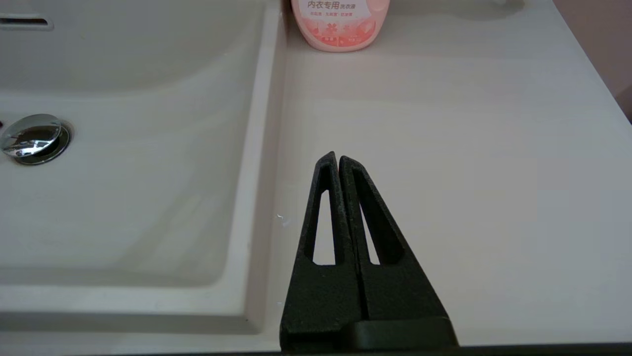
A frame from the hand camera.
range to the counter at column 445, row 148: 27.3 cm
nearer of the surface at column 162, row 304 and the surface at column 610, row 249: the surface at column 162, row 304
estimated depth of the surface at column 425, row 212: 24.4 cm
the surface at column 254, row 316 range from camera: 18.9 cm
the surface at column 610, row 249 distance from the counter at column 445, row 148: 13.6 cm
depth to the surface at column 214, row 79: 34.9 cm
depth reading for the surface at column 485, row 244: 23.0 cm
